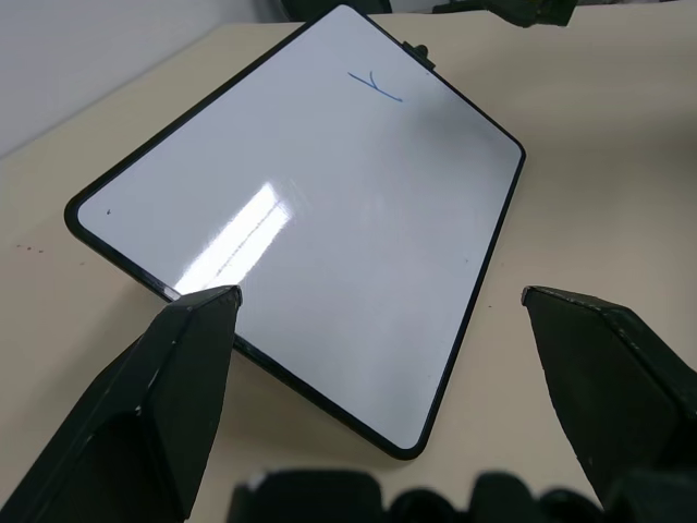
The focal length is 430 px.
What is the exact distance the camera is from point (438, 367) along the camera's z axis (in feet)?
0.766

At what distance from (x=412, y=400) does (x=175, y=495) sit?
167mm

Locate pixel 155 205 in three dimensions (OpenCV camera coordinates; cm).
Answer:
(-9.1, -2.8, 20.2)

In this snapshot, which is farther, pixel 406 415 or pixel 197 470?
pixel 406 415

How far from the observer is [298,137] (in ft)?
0.852

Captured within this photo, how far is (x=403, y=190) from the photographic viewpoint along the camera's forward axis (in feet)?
0.914

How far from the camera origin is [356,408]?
204 millimetres

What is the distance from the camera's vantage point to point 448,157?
31.3 centimetres

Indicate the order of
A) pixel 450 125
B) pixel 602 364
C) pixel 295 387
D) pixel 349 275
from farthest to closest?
pixel 450 125 → pixel 349 275 → pixel 295 387 → pixel 602 364

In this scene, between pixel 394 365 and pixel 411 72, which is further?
pixel 411 72

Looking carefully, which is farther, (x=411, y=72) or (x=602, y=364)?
(x=411, y=72)

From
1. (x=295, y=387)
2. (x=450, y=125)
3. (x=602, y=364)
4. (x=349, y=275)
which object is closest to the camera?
(x=602, y=364)

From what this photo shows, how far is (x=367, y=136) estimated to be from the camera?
286 millimetres

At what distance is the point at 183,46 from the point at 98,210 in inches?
28.71

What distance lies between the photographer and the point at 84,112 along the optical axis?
0.640 m

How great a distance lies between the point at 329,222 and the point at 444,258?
0.078 metres

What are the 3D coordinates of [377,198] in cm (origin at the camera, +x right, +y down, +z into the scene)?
(1.7, -4.0, 26.6)

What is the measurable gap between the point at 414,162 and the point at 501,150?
0.095 m

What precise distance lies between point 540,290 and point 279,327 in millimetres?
131

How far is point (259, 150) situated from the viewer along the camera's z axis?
243 millimetres

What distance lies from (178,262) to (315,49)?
192mm

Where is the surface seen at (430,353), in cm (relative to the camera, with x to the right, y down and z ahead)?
(4.4, 4.9, 23.5)

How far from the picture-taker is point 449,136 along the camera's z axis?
32.5 cm
